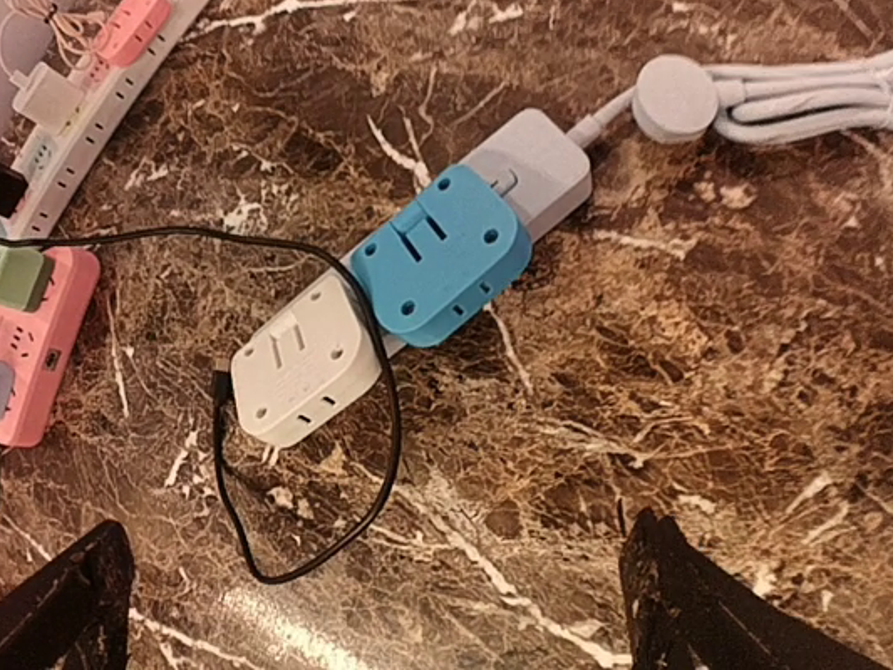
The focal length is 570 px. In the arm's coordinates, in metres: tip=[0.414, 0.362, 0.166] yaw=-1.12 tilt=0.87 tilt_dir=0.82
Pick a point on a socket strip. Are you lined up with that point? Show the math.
Socket strip: pixel (57, 163)
Where the gripper would land if it went straight down: (518, 505)
Offset right in the image: about -0.319 m
Offset up in the image: about 0.230 m
Image right, in the arm's axes = (cos(yaw), sin(yaw)) = (cos(-1.12), sin(-1.12)) = (0.436, -0.900)
Image up, in the arm's axes = (-sin(yaw), cos(yaw)) = (0.900, 0.436)
Move = offset right * image right + offset up * image up = -0.319 * (0.436, -0.900) + 0.230 * (0.900, 0.436) = (0.068, 0.387) m
Goal = tip + move = (0.414, 0.362) + (0.068, 0.387) = (0.482, 0.749) m
Length of the move = sqrt(0.068^2 + 0.387^2) = 0.393 m
Lined up (within 0.02 m)? 0.393 >= 0.02, so no
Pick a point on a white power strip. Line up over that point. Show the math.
White power strip: pixel (307, 364)
Where the gripper would land if it went straight down: (518, 505)
Offset right in the image: about -0.069 m
Offset up in the image: about 0.058 m
Image right, in the arm's axes = (cos(yaw), sin(yaw)) = (cos(-1.12), sin(-1.12)) = (0.436, -0.900)
Image up, in the arm's axes = (-sin(yaw), cos(yaw)) = (0.900, 0.436)
Move = offset right * image right + offset up * image up = -0.069 * (0.436, -0.900) + 0.058 * (0.900, 0.436) = (0.022, 0.087) m
Goal = tip + move = (0.414, 0.362) + (0.022, 0.087) = (0.436, 0.449) m
Length of the move = sqrt(0.022^2 + 0.087^2) = 0.090 m
Lined up before moving (within 0.02 m)? 0.090 >= 0.02, so no
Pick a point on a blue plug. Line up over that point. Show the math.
Blue plug: pixel (429, 268)
Where the gripper would land if it went straight down: (518, 505)
Offset right in the image: about -0.020 m
Offset up in the image: about 0.091 m
Image right, in the arm's axes = (cos(yaw), sin(yaw)) = (cos(-1.12), sin(-1.12)) = (0.436, -0.900)
Image up, in the arm's axes = (-sin(yaw), cos(yaw)) = (0.900, 0.436)
Move = offset right * image right + offset up * image up = -0.020 * (0.436, -0.900) + 0.091 * (0.900, 0.436) = (0.073, 0.058) m
Goal = tip + move = (0.414, 0.362) + (0.073, 0.058) = (0.487, 0.420) m
Length of the move = sqrt(0.073^2 + 0.058^2) = 0.093 m
Lined up before moving (within 0.02 m)? 0.093 >= 0.02, so no
